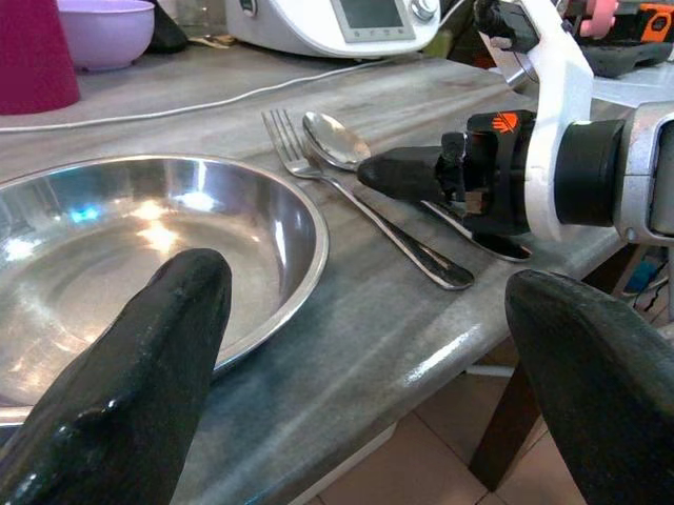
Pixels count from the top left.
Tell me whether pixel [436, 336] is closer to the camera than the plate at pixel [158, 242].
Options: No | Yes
Yes
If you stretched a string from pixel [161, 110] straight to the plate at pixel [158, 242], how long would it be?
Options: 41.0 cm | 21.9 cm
21.9 cm
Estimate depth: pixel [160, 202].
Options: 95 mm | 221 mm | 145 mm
221 mm
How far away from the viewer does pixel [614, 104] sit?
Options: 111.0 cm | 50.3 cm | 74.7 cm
50.3 cm
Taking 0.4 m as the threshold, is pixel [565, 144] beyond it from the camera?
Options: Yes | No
No
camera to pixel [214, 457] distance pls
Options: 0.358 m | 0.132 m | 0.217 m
0.132 m
